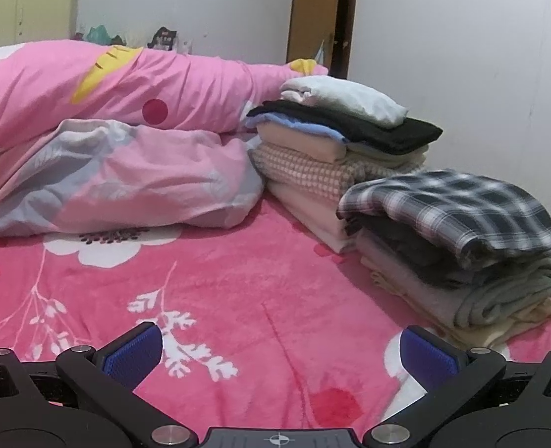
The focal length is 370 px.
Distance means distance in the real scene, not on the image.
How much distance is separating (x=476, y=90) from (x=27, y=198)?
4.977 feet

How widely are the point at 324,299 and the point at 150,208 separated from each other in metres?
0.30

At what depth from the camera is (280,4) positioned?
224.8 cm

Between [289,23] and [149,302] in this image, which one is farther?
[289,23]

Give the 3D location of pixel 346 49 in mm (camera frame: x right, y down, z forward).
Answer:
(389, -980, 1896)

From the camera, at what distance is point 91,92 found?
545 mm

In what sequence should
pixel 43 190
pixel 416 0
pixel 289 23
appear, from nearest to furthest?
1. pixel 43 190
2. pixel 416 0
3. pixel 289 23

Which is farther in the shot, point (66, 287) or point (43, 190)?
point (43, 190)

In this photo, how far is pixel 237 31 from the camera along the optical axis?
222.1 centimetres

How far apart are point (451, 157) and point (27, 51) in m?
1.52

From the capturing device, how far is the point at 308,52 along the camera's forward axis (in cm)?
211.0

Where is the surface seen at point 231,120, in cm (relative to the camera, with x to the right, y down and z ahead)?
(-8.8, -20.7, 72.5)

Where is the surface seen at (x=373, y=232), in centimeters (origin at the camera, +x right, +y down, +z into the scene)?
(13.0, 1.1, 48.1)

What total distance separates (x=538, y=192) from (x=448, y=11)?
0.85 m

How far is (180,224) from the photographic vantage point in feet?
2.04

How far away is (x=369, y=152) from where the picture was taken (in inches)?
20.82

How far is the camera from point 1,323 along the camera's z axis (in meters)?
0.35

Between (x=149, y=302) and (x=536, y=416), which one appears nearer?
(x=536, y=416)

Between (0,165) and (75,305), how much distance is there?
0.966 feet

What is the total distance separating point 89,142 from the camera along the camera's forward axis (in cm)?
54.2

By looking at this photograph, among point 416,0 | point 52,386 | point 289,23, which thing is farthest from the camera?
point 289,23

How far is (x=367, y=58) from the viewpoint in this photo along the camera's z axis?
178.5 cm

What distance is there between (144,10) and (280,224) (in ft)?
6.63
